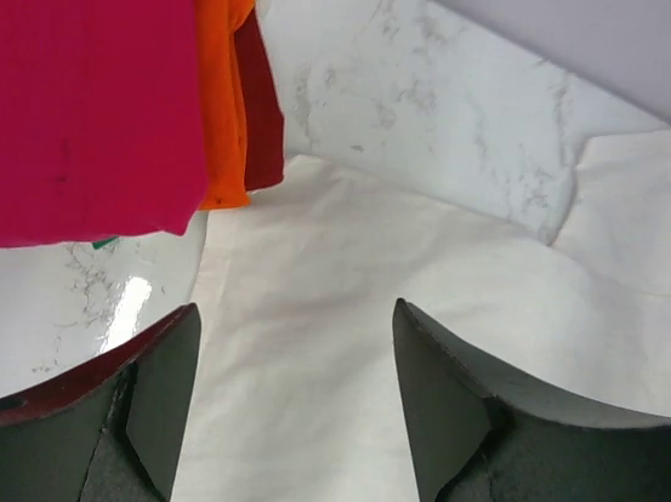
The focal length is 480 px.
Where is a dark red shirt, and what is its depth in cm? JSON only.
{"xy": [259, 107], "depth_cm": 36.9}
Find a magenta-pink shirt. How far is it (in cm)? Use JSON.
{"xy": [39, 96], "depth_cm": 27.9}
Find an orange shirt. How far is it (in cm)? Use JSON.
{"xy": [217, 96], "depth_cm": 33.1}
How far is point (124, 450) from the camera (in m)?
0.09
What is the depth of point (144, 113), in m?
0.29
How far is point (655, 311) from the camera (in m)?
0.52
